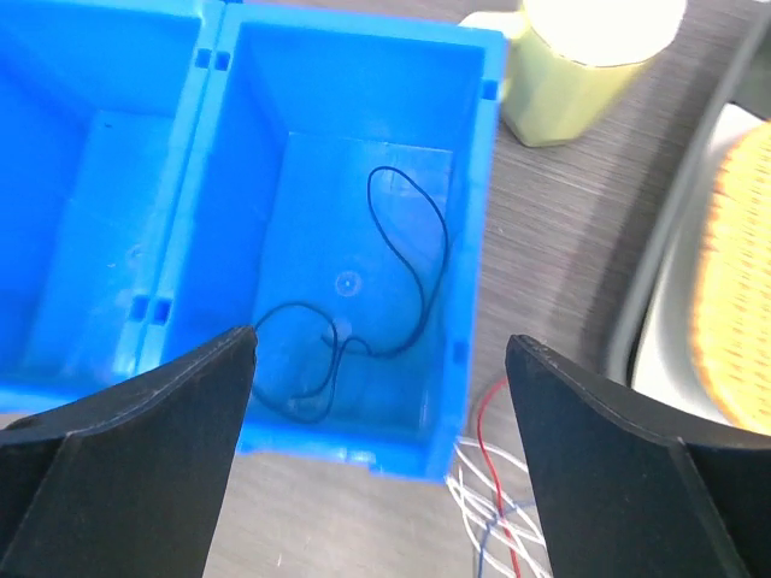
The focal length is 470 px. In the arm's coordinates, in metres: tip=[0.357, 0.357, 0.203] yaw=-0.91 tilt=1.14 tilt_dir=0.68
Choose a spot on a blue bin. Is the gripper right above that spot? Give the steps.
Blue bin: pixel (221, 211)
Where the gripper would land: (395, 383)
Error right in the image ≈ -0.095 m
Error up in the image ≈ 0.088 m
Image right, in the arm's axes = (cos(yaw), sin(yaw)) = (cos(-0.91), sin(-0.91)) = (0.614, -0.790)
Image up, in the arm's axes = (-sin(yaw), cos(yaw)) = (0.790, 0.614)
Move = error right × image right + error up × image up = -0.095 × (0.614, -0.790) + 0.088 × (0.790, 0.614) = (0.011, 0.129) m
New position = tip + move = (0.357, 0.357) + (0.011, 0.129) = (0.368, 0.486) m
Distance to move = √(0.011² + 0.129²) = 0.129 m
Lined up (within 0.02 m)? 0.129 ≥ 0.02, so no
